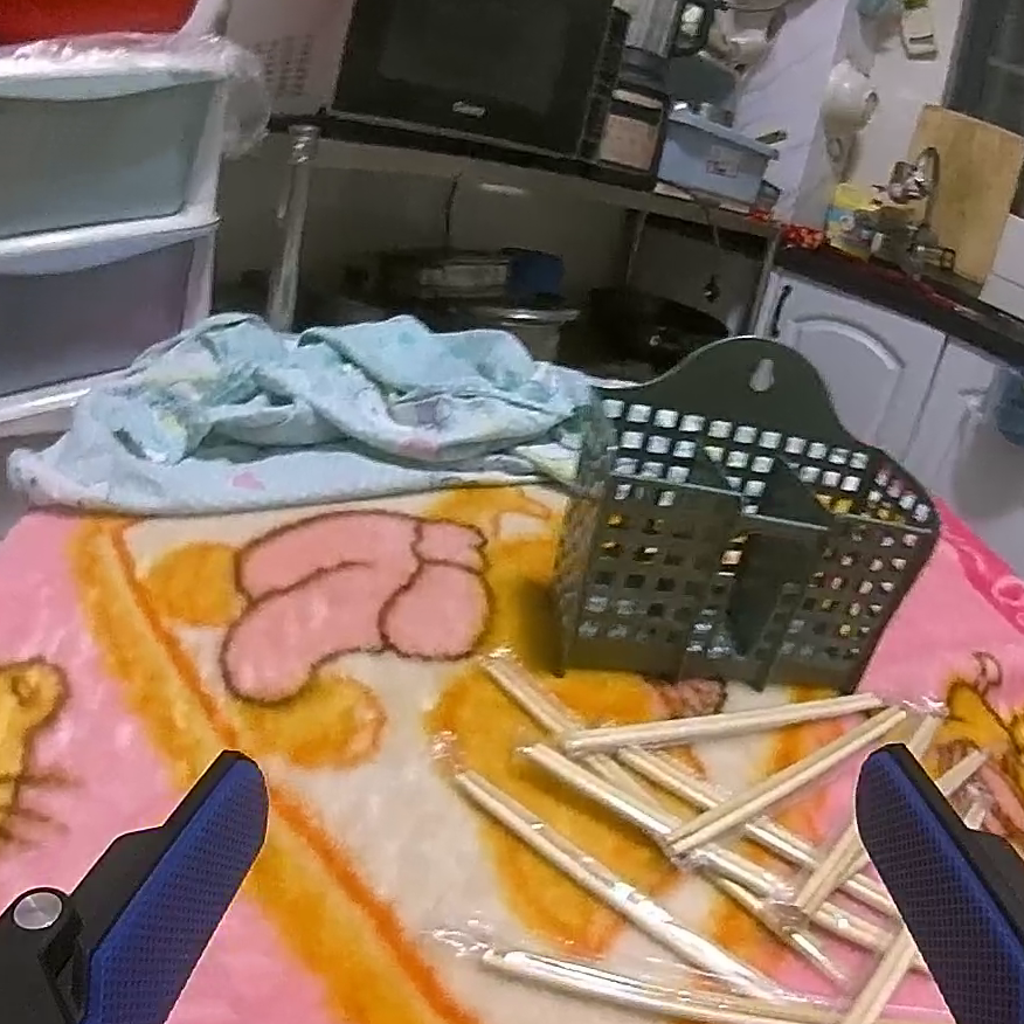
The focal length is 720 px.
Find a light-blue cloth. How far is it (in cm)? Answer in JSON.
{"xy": [235, 412], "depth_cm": 42.6}
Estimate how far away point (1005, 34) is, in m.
1.400
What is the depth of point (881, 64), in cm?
155.6
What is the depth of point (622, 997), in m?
0.205
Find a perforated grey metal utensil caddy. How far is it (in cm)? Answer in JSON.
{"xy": [735, 538], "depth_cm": 31.6}
